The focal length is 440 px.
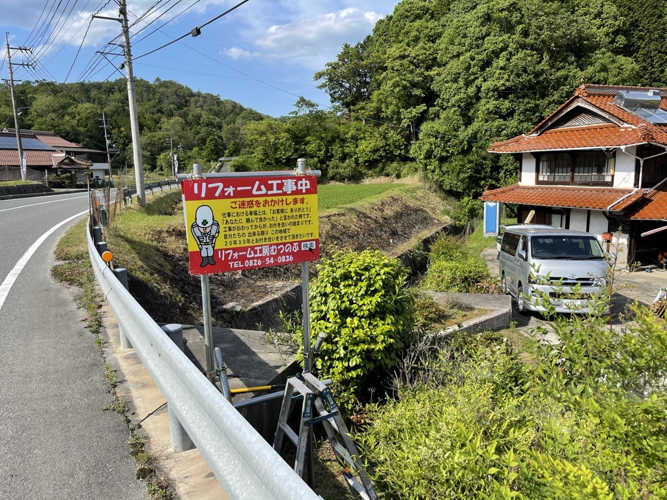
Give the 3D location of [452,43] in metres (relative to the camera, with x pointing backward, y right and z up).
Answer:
(-31.34, 8.40, 14.57)

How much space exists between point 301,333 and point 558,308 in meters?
7.37

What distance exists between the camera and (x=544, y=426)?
2746 mm

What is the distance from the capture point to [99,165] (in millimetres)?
54781

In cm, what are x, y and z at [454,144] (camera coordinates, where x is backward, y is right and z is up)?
(-3077, 838, 734)

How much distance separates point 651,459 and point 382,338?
116 inches

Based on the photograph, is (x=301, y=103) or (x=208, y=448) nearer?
(x=208, y=448)

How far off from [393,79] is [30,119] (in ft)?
168

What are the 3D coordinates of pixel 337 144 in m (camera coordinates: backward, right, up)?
(-38.66, 0.37, 9.22)

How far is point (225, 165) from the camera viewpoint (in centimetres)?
4662

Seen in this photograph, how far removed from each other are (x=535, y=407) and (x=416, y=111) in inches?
1309

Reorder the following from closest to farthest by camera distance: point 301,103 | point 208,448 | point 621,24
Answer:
point 208,448 < point 621,24 < point 301,103

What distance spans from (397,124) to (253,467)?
37.0 meters

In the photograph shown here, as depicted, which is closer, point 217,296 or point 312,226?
point 312,226

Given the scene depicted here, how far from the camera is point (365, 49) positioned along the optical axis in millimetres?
45344

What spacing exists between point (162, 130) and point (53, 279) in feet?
211

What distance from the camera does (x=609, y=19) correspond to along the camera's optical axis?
33.0m

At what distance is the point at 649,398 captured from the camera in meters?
2.38

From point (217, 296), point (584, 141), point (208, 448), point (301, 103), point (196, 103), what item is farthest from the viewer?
point (196, 103)

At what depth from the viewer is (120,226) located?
37.0ft

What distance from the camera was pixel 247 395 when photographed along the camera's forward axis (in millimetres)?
3578

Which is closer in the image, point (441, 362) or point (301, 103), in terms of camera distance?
point (441, 362)

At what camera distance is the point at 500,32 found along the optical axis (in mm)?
28203
